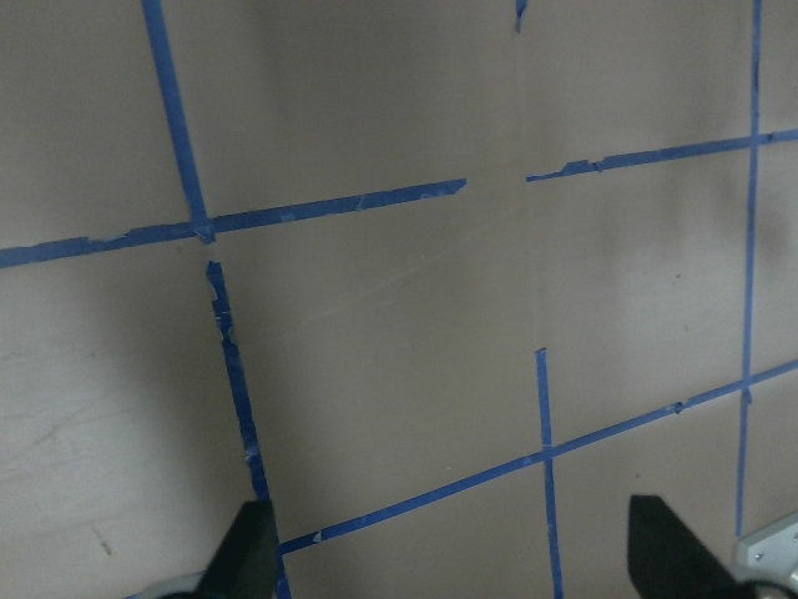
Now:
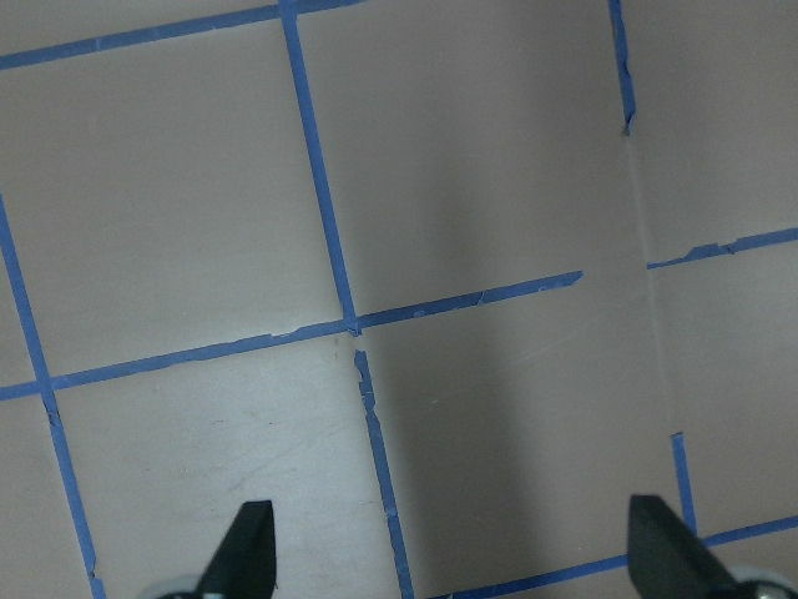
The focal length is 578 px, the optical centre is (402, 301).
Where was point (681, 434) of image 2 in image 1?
[544, 350]
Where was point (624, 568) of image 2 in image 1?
[487, 483]
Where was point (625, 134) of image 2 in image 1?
[516, 29]
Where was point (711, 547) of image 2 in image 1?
[563, 454]
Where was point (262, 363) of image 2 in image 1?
[78, 277]
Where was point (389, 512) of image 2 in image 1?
[250, 451]
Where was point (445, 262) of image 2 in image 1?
[320, 158]
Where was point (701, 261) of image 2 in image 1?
[574, 176]
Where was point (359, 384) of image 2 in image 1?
[213, 303]
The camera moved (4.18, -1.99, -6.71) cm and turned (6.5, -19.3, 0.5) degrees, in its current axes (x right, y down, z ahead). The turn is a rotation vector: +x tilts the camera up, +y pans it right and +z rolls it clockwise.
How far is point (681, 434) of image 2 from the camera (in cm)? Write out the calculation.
In image 1: (544, 350)
Lens distortion: small
With the camera's turn undone = (544, 350) rotated by (-6.5, 19.3, -0.5) degrees = (785, 429)
Parallax in x = 785 - 681 = 104 px
Pixels from centre = 785 - 402 = 383 px
Depth = (focal length * move right - pixels from centre * move ahead) / parallax = (578 * 4.18 - 383 * (-6.71)) / 104 = (2416.04 - (-2569.93)) / 104 = 4985.97 / 104 = 47.9 cm
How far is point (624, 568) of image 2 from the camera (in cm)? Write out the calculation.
In image 1: (487, 483)
Lens distortion: small
With the camera's turn undone = (487, 483) rotated by (-6.5, 19.3, -0.5) degrees = (717, 584)
Parallax in x = 717 - 624 = 93 px
Pixels from centre = 717 - 402 = 315 px
Depth = (focal length * move right - pixels from centre * move ahead) / parallax = (578 * 4.18 - 315 * (-6.71)) / 93 = (2416.04 - (-2113.65)) / 93 = 4529.69 / 93 = 48.7 cm
